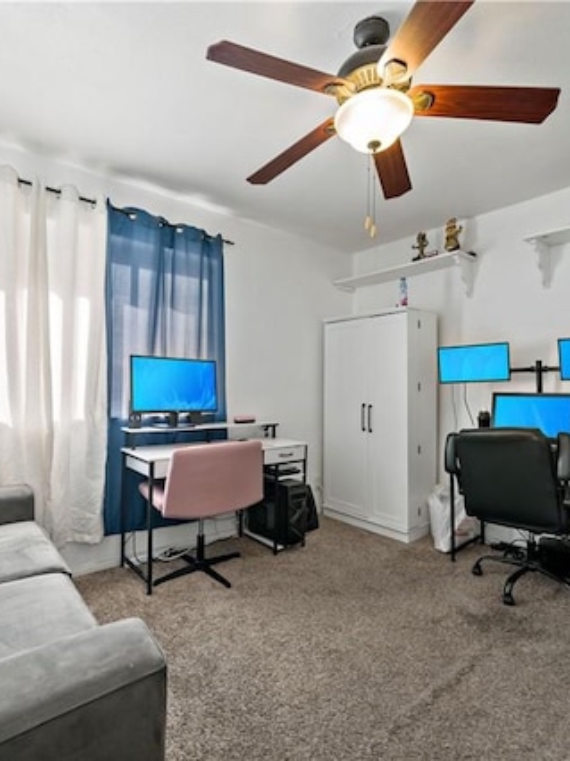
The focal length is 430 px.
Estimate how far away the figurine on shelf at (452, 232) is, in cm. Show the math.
Edges: (453, 217), (452, 251)
True size ≈ 26.8 cm
Size in the image = √((453 - 452)² + (251 - 217)²) = 34 px
Distance = focal length × true size / size in the image = 430 × 26.8 / 34 = 338.9 cm
